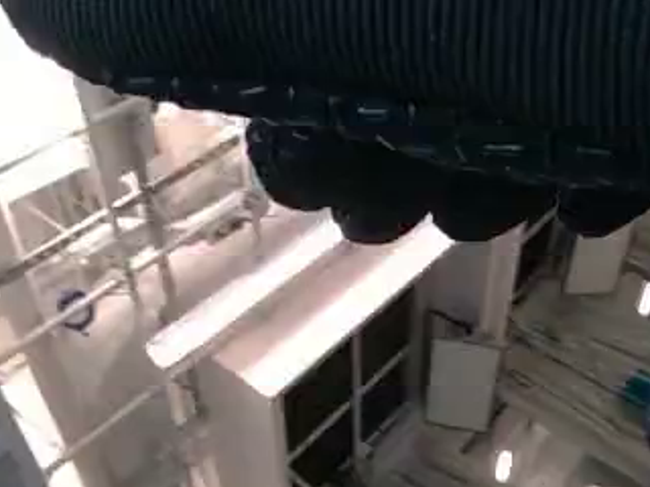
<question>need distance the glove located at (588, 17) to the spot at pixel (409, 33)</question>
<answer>1.4 centimeters</answer>
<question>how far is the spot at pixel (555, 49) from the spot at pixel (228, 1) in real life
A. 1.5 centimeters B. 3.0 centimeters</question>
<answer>B</answer>
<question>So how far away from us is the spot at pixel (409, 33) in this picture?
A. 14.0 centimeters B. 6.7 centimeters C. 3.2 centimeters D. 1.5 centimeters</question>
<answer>B</answer>
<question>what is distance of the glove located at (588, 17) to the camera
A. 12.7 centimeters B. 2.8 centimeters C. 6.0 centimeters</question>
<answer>C</answer>
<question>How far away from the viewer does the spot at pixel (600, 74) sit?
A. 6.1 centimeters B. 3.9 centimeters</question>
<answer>A</answer>
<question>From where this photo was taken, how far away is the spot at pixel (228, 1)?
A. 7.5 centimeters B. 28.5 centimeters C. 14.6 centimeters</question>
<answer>A</answer>
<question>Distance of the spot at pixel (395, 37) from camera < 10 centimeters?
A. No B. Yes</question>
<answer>B</answer>
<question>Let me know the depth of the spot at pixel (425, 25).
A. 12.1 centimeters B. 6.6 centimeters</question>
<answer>B</answer>
